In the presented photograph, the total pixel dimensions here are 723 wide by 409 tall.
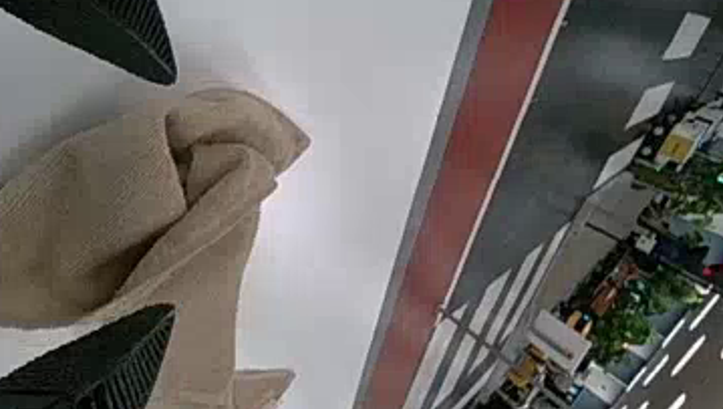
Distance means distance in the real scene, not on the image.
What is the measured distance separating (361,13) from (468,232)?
312.4 cm

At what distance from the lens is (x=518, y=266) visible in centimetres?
516.5

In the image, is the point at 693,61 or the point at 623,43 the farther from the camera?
the point at 693,61

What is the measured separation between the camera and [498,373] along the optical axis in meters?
7.75

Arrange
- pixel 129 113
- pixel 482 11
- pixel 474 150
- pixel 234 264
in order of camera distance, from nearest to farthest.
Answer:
pixel 129 113, pixel 234 264, pixel 482 11, pixel 474 150

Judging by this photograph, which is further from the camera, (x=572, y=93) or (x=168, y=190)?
(x=572, y=93)

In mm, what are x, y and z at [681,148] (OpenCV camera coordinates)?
(5370, -950, 7392)

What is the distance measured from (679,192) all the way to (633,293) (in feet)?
11.57

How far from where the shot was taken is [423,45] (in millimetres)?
469

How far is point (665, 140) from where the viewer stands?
24.562 ft

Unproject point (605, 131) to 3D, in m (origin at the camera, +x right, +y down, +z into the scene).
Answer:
(2.832, -0.846, 5.108)

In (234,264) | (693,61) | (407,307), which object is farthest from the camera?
(693,61)

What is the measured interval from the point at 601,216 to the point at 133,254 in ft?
26.88

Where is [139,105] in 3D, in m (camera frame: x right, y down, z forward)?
(-0.144, -0.064, 0.277)

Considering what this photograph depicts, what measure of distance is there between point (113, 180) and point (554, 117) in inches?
147.98

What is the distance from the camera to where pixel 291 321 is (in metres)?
0.56

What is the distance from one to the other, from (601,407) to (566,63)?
9.47m

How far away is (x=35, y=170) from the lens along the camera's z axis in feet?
0.82

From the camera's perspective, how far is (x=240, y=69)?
323mm

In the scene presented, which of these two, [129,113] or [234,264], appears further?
[234,264]

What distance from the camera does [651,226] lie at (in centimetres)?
890.9

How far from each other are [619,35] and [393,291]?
2.92 m

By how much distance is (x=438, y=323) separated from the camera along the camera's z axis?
12.865 ft
